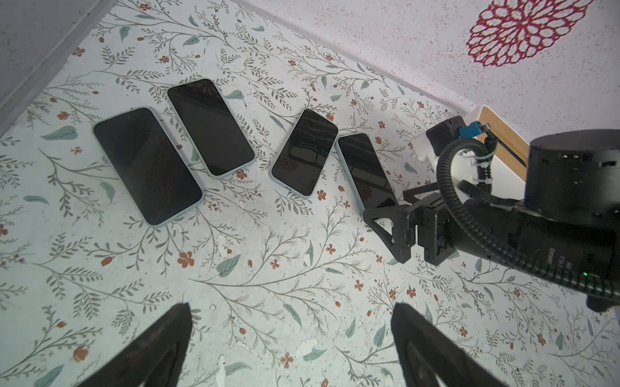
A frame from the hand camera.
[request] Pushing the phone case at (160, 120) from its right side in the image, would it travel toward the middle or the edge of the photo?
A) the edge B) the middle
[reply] A
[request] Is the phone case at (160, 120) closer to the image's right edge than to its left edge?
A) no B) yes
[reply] A
